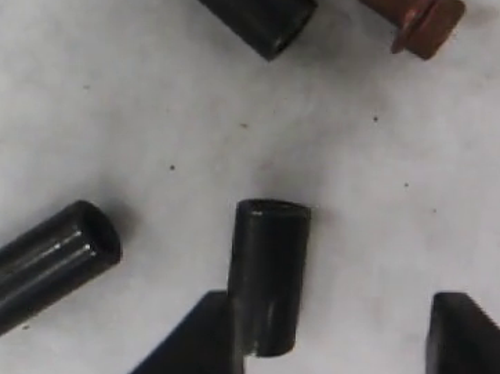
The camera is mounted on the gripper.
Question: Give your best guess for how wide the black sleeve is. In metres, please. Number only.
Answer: 0.017

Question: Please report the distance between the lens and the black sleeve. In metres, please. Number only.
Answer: 0.156

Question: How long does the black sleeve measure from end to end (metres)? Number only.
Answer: 0.036

